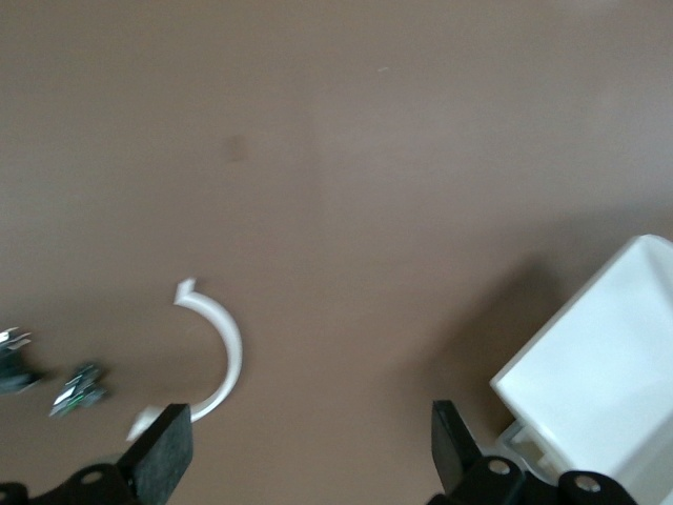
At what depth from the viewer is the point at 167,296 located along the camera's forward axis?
0.489 m

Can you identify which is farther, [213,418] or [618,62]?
[618,62]

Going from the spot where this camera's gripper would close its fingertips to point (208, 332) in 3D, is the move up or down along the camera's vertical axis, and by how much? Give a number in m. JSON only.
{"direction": "down", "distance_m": 0.032}

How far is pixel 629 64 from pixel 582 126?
0.122 m

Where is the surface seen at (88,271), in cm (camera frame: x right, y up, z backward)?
(-28.9, -1.7, -46.6)

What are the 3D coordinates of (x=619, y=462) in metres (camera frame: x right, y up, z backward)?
(0.361, -0.265, -0.521)

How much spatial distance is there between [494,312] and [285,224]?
33.2 cm

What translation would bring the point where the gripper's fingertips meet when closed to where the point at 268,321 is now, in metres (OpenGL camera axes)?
(-0.081, -0.020, -0.357)

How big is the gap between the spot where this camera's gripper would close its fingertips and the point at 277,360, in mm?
379

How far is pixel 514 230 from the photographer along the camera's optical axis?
0.592m

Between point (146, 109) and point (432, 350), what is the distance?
0.480 m

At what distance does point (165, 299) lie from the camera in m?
0.489

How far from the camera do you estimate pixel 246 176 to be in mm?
496

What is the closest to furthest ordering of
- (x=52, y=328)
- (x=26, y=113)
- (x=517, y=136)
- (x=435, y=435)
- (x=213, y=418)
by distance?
(x=435, y=435) < (x=26, y=113) < (x=52, y=328) < (x=213, y=418) < (x=517, y=136)

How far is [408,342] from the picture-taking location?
0.571 meters

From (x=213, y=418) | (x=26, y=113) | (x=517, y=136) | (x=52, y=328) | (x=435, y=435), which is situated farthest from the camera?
(x=517, y=136)

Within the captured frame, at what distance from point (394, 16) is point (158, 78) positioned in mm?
301

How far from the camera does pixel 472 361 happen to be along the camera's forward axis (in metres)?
0.599

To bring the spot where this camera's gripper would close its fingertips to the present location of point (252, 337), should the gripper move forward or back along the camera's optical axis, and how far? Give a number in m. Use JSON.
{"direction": "forward", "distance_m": 0.354}

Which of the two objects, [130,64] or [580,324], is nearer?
[130,64]

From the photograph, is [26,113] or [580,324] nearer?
[26,113]

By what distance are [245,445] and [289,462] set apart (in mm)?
66

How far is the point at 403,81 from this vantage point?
529 mm

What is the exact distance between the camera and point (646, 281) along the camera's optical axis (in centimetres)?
49.9

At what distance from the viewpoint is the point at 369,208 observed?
0.537 m

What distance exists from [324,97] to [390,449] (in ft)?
1.609

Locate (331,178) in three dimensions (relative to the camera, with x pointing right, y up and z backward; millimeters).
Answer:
(-10, 100, -521)
